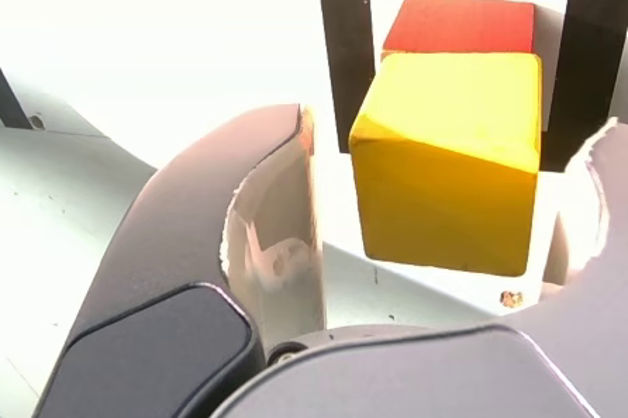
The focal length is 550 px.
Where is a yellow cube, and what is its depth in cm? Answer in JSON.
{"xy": [445, 135], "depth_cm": 11.6}
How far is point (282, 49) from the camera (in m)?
0.210
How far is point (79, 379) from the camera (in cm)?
6.5
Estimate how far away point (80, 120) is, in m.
0.272
